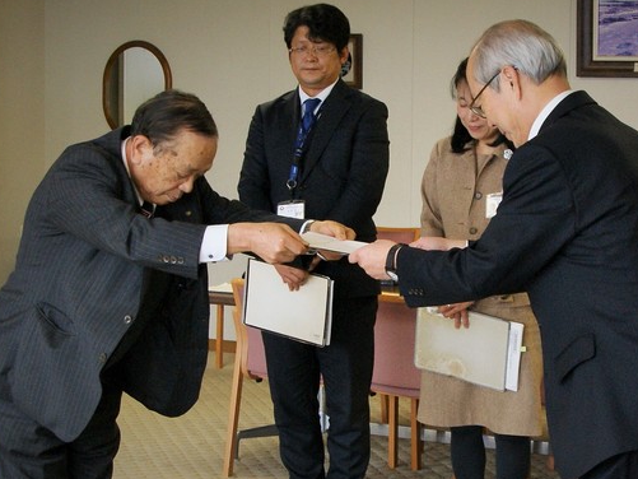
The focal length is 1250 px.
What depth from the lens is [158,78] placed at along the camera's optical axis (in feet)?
31.8

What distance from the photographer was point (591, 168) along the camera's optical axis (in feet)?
8.50

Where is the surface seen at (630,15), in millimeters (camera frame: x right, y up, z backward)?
(2033, 1457, -8069)

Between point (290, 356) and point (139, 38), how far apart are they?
5.53m

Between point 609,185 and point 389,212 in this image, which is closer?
point 609,185

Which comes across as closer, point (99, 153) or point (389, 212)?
point (99, 153)

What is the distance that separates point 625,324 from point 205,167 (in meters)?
1.08

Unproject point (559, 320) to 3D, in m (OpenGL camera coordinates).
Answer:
(0.51, -0.17, -2.65)

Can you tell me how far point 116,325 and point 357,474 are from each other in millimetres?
2072

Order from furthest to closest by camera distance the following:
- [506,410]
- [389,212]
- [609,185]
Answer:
[389,212] > [506,410] > [609,185]

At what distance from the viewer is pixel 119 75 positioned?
9.82m

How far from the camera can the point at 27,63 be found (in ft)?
32.5

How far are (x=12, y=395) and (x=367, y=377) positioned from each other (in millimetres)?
1991

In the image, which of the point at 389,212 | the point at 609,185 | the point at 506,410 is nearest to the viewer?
the point at 609,185

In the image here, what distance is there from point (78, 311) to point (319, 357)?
193 centimetres

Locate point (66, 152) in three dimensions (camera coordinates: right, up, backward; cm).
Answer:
(-60, 21, -304)

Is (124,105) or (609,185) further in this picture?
(124,105)

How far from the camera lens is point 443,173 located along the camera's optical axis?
4513 millimetres

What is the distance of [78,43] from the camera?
9914mm

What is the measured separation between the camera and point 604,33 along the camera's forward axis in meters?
8.16

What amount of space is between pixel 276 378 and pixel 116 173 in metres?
1.94

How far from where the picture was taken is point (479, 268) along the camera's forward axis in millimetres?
2732

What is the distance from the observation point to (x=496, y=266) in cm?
268
